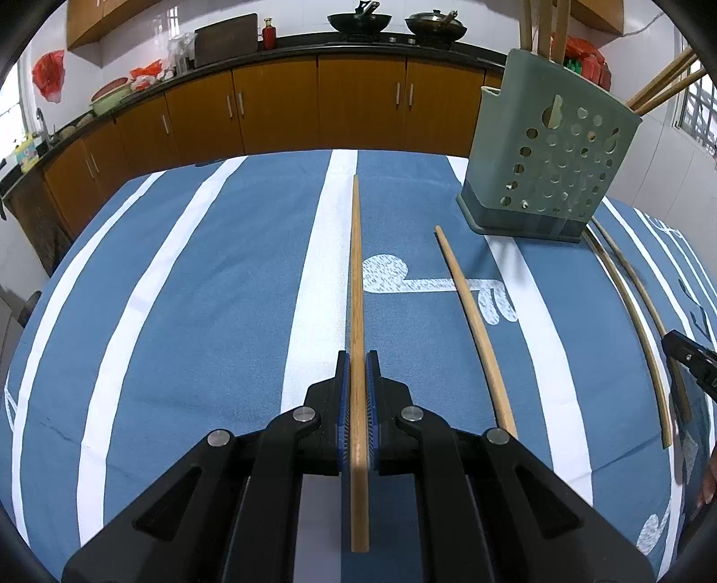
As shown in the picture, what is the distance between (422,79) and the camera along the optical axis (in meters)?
0.92

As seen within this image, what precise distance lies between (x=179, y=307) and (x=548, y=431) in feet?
0.73

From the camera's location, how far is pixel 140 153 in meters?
1.01

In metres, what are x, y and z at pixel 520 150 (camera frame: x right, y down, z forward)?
(0.105, -0.091, 0.140)

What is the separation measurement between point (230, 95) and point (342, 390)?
1.34 m

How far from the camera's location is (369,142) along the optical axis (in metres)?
1.18

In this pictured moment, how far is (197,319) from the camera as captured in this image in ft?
0.47

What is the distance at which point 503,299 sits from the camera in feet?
0.51

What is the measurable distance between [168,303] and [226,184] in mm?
147

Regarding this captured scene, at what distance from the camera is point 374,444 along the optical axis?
67 millimetres

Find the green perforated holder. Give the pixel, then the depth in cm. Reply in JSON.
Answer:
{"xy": [552, 153], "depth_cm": 13.7}

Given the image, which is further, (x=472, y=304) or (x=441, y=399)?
(x=472, y=304)

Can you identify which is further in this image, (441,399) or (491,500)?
(441,399)

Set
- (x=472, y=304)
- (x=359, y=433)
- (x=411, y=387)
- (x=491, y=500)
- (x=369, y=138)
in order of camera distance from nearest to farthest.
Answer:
(x=491, y=500) < (x=359, y=433) < (x=411, y=387) < (x=472, y=304) < (x=369, y=138)

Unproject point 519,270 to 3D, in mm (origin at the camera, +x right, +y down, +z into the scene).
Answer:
(115, -15, 173)

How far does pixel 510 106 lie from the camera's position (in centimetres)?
12.1

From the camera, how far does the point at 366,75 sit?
913 mm

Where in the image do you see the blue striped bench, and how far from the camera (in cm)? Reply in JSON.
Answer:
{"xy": [201, 291], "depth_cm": 15.7}

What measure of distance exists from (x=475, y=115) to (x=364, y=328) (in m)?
1.37
